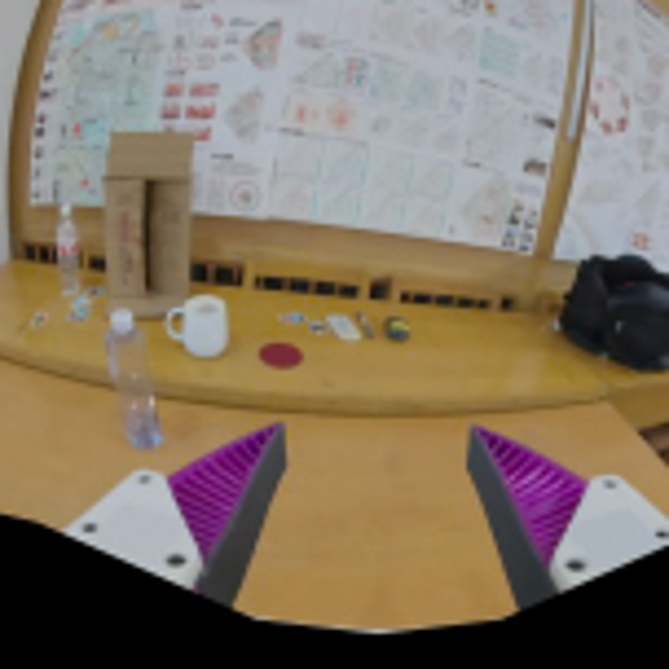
**How far into the scene is point column 631, row 15, counting from the camera? Give it in cm.**
66.4

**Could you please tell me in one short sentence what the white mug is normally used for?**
It is normally used for drinking hot drinks such as tea or coffee.

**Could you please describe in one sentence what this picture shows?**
A gripper with two purple and black fingers is held over a wooden surface with various everyday items on it, in front of a wall covered with printed sheets.

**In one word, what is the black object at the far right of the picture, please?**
Bag

